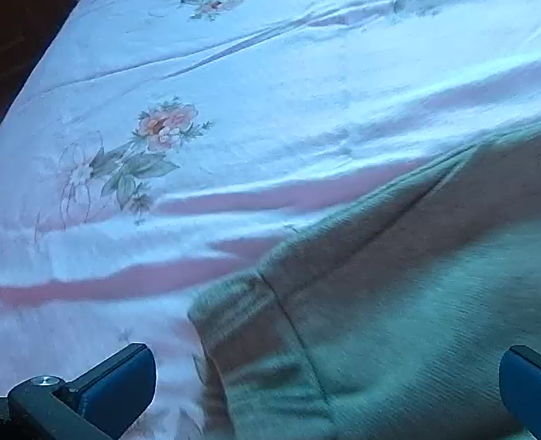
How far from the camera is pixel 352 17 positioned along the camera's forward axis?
1.498 ft

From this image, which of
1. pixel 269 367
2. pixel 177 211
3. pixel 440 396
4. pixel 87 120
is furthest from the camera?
pixel 87 120

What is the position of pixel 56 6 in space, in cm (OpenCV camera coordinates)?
(-71.8, -69.1, 155.1)

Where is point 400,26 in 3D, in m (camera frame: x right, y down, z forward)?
(0.107, -0.163, 0.419)

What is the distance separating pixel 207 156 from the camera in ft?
1.316

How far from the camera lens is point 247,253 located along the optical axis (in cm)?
32.6

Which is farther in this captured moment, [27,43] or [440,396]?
[27,43]

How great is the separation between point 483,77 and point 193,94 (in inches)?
9.93

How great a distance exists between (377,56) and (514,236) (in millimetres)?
211

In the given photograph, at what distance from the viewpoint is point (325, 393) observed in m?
0.232

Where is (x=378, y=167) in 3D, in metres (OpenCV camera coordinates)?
(0.067, -0.033, 0.327)

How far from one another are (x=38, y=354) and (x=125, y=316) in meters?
0.074

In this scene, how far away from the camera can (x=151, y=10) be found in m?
0.634

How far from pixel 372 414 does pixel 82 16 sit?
69.9 cm

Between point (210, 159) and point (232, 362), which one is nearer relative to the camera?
point (232, 362)

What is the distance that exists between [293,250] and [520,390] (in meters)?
0.166

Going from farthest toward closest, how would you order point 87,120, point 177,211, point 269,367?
point 87,120 → point 177,211 → point 269,367

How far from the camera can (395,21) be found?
1.404ft

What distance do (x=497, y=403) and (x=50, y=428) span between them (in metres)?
0.182

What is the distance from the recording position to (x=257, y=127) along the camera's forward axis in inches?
15.82

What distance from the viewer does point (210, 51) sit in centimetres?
50.9

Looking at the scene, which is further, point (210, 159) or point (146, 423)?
point (210, 159)

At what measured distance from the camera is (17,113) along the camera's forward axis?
1.891ft
